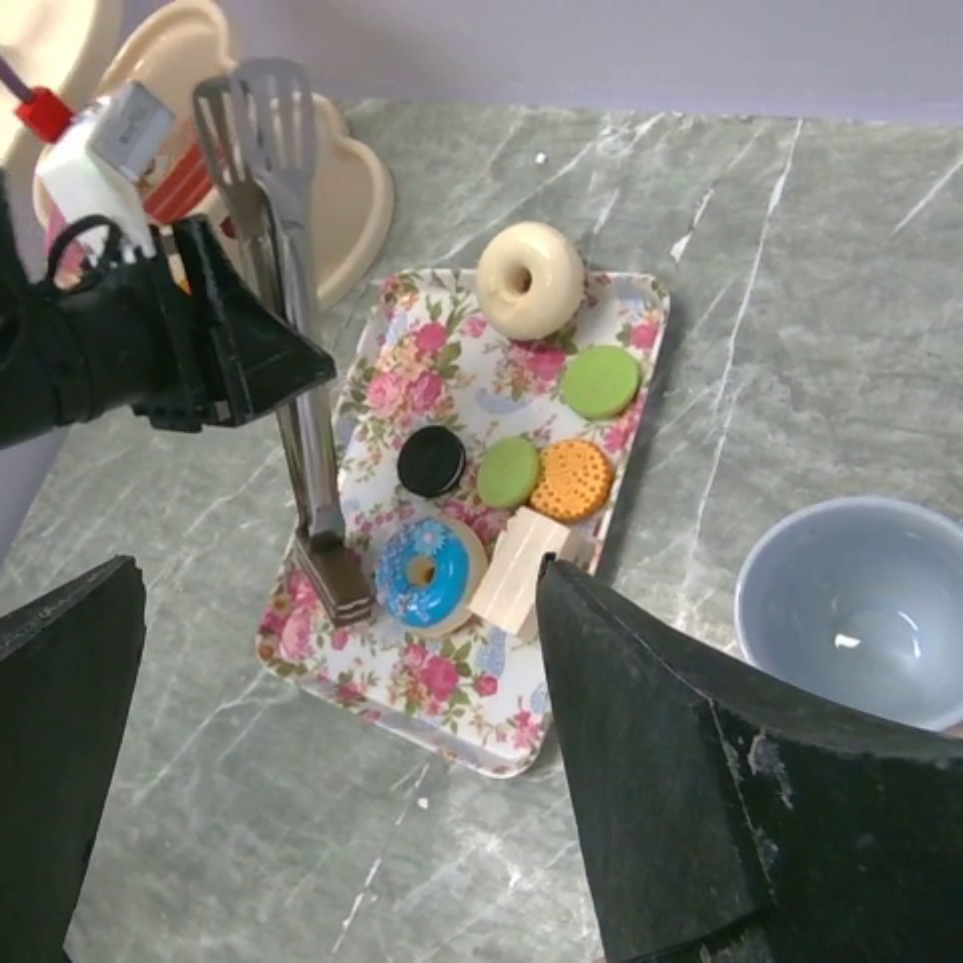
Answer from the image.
The camera is separated from the floral tray by 455 mm.
The actual distance between the blue donut at (422, 570) and the floral tray at (462, 693) is close to 74 mm.
The real-world width of the blue donut at (422, 570) is close to 61 mm.
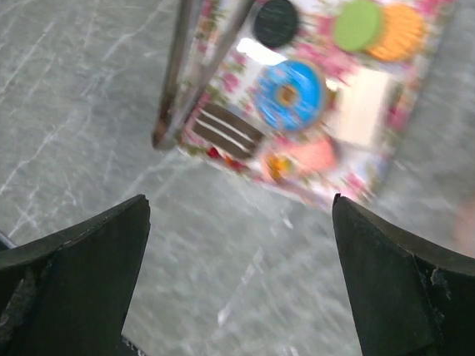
The camera is separated from the blue donut at (291, 93) by 291 mm.
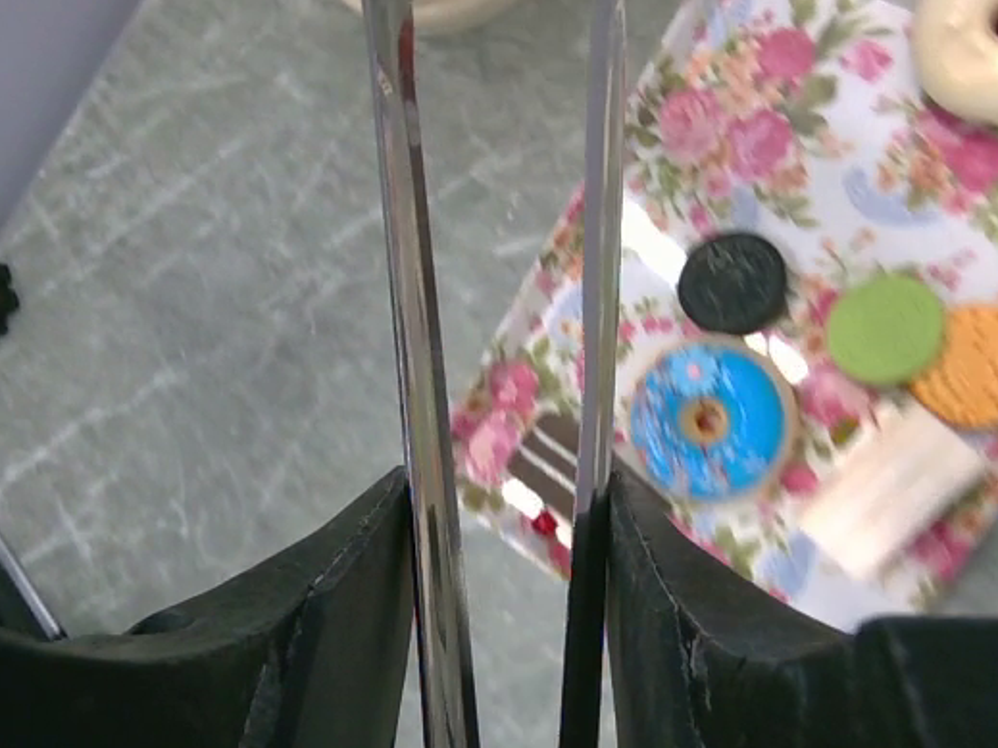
The camera is separated from the blue donut by 301 mm.
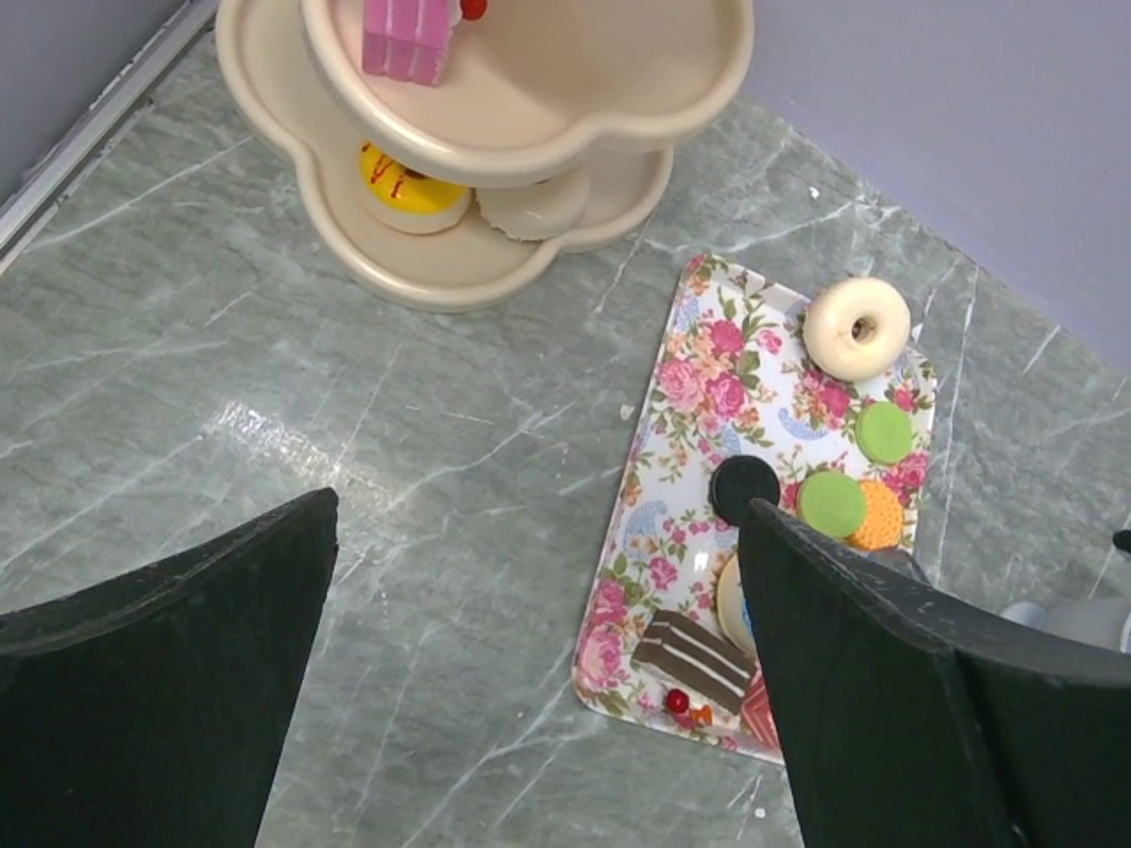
The camera is separated from the chocolate slice at (684, 652) by 384 mm.
